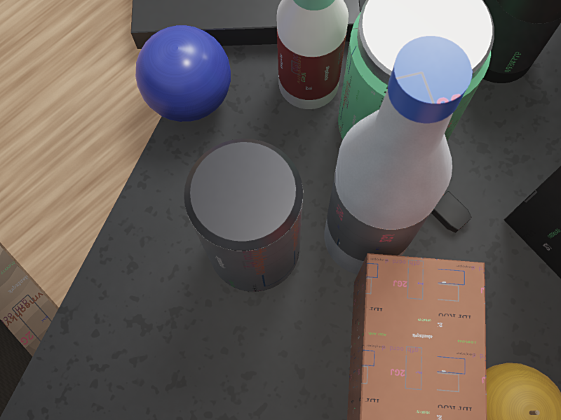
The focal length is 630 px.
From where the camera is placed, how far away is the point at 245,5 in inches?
19.65

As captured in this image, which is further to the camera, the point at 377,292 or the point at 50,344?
the point at 50,344

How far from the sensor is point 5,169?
485 mm

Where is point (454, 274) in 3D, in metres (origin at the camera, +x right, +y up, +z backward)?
(0.101, -0.038, -0.368)

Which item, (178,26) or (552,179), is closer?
(552,179)

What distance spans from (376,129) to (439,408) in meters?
0.162

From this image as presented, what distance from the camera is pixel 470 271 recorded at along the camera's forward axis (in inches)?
14.50

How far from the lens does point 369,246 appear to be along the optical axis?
38.1 centimetres

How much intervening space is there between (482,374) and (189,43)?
0.285m

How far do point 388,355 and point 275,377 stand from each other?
106 millimetres

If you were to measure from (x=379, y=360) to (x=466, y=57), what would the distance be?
180 millimetres

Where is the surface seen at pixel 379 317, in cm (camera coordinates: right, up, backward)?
(5.6, -6.2, -36.1)

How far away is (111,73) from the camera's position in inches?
20.09

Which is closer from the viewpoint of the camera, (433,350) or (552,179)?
(433,350)

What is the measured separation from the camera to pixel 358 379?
1.204 feet

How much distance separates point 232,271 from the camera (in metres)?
0.392

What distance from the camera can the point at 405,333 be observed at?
357mm
